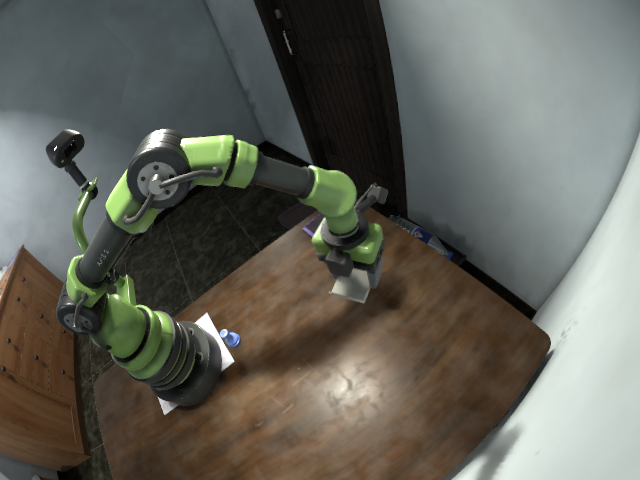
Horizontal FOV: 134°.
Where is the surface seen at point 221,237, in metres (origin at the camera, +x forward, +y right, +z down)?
(1.933, -0.726, -0.018)

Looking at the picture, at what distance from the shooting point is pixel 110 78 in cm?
145.5

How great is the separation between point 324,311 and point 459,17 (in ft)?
2.77

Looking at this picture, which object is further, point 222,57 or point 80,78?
point 222,57

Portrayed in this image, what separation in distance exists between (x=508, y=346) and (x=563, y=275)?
68.2cm

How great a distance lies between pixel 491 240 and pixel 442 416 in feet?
2.92

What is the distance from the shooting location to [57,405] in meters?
0.98

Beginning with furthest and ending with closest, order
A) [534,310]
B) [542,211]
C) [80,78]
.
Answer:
[80,78]
[534,310]
[542,211]

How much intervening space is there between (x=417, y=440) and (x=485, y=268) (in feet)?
3.40

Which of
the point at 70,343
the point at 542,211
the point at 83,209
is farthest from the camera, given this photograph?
the point at 70,343

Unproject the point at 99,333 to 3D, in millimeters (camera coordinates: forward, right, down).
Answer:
(294, -323, 137)

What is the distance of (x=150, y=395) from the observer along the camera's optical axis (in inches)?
18.06

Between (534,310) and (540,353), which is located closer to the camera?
(540,353)

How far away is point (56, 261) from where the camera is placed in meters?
1.80

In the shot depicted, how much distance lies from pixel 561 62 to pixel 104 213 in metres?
3.04

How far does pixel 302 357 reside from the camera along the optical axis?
455 millimetres

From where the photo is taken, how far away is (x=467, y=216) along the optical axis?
1.04 meters

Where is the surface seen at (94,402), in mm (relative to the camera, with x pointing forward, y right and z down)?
(1225, -1599, 1152)

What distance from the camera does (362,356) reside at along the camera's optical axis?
0.43 m

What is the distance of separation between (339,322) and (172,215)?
7.930ft

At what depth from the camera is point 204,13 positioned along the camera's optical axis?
1595mm

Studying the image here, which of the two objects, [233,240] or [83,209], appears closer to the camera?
[83,209]

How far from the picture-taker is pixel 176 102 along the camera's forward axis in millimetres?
1922
